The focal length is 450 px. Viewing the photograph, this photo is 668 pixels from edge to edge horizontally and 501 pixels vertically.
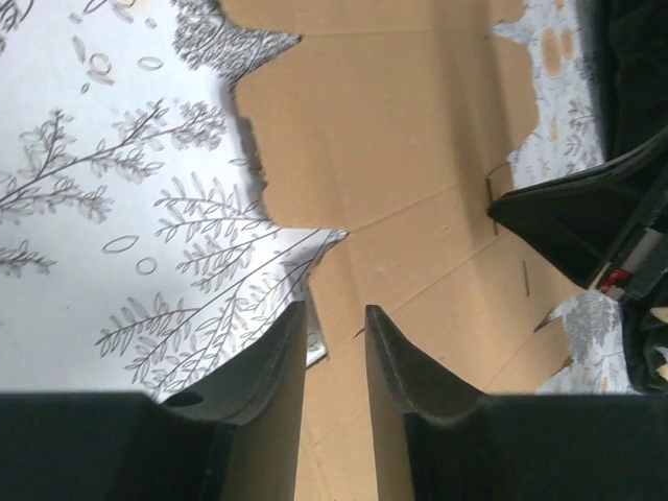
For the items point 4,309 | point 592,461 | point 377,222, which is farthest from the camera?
point 377,222

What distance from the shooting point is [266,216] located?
18.8cm

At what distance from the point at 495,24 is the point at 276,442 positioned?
0.33 meters

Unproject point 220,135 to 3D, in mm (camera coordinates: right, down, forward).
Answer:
(-44, -44, 174)

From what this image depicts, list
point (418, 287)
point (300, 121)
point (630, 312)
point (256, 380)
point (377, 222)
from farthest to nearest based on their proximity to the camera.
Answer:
point (630, 312)
point (418, 287)
point (377, 222)
point (300, 121)
point (256, 380)

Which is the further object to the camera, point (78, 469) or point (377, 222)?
point (377, 222)

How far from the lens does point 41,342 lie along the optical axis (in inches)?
5.33

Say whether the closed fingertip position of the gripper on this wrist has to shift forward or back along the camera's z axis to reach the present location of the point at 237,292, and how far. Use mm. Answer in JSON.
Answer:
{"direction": "forward", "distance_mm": 31}

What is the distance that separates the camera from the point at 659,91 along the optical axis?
40.5 cm

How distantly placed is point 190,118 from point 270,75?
1.55 inches

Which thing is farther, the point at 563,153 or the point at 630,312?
the point at 630,312

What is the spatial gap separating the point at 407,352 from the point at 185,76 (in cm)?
12.9

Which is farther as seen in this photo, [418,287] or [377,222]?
[418,287]

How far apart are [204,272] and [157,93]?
0.216 feet

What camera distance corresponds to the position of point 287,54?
19.1 centimetres

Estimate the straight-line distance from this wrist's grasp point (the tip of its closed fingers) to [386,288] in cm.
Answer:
9.4

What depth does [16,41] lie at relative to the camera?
0.428 feet

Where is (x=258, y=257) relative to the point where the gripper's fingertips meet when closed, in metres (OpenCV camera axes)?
(-0.033, -0.017, 0.037)

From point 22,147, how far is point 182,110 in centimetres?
5.2

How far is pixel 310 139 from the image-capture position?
20.0 centimetres

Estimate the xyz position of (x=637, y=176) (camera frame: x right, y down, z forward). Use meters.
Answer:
(0.155, -0.038, 0.224)

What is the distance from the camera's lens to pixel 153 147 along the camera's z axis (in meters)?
0.16

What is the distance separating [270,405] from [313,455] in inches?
6.00

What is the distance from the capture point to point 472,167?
0.29 metres

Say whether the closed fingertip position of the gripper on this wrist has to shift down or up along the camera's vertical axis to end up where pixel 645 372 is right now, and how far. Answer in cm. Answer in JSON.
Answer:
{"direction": "down", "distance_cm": 13.1}

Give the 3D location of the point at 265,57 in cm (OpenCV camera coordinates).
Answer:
(-2.8, -8.0, 18.7)

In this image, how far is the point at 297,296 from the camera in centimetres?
20.0
